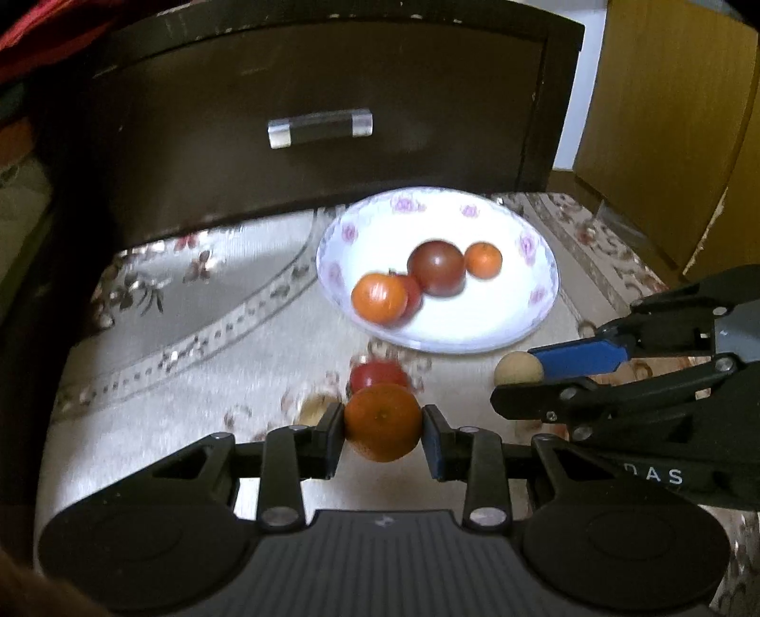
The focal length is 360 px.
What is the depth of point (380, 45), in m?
0.221
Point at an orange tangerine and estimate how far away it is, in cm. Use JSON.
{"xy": [379, 298], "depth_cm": 20.2}
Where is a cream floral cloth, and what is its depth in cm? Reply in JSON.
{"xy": [157, 375], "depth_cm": 21.3}
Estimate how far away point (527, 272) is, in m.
0.259
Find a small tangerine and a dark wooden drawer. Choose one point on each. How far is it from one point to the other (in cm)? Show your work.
Small tangerine: pixel (482, 260), depth ≈ 25.3 cm
Dark wooden drawer: pixel (333, 86), depth ≈ 24.2 cm
Offset in the image plane ≈ 19.1 cm
Depth offset = 25.3 - 24.2 = 1.1 cm
Distance = √(offset in the image plane² + depth offset²) = √(19.1² + 1.1²) = 19.1 cm
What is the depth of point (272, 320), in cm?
24.8
